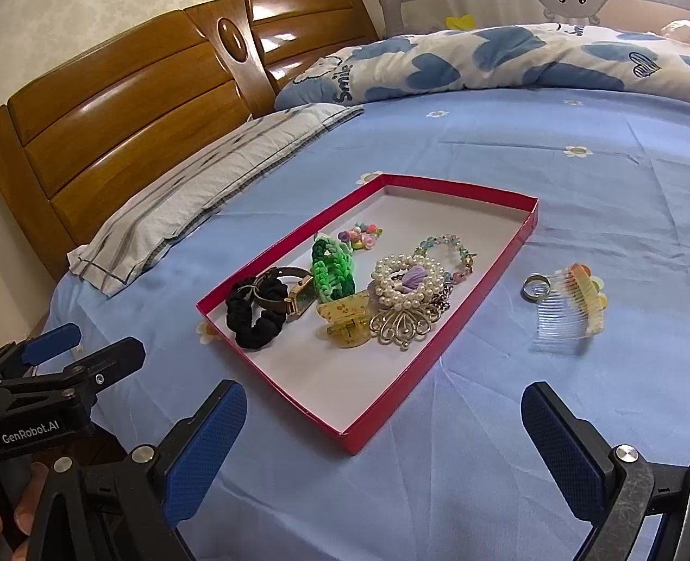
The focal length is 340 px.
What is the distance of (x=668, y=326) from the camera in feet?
0.514

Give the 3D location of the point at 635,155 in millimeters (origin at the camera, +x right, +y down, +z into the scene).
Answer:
(426, -194, 331)

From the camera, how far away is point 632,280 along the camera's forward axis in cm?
20.2

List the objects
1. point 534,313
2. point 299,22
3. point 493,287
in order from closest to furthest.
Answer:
point 534,313, point 493,287, point 299,22

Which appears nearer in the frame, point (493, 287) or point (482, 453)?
point (482, 453)

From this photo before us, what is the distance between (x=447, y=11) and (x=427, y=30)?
15.9 centimetres

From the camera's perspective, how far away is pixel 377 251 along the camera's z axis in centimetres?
33.6

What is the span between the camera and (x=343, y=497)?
0.156 metres

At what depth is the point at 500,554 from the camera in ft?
0.346

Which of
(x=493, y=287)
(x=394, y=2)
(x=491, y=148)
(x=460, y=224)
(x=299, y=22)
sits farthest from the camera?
(x=394, y=2)

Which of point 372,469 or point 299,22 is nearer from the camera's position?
point 372,469

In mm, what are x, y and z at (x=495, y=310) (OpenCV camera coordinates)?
(111, 22, 231)

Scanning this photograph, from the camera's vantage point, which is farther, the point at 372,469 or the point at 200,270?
the point at 200,270

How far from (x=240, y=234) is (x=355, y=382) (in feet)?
1.067

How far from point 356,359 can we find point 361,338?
0.65 inches

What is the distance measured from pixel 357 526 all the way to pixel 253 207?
0.490 meters

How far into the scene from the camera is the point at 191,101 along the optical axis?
863mm

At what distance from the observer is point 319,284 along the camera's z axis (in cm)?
29.4

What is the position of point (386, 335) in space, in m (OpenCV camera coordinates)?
(0.030, 0.040, 0.241)

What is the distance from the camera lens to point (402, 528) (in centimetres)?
13.3

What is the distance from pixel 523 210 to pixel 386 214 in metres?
0.159

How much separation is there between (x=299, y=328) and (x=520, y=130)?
492mm

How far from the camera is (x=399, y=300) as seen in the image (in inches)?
9.57
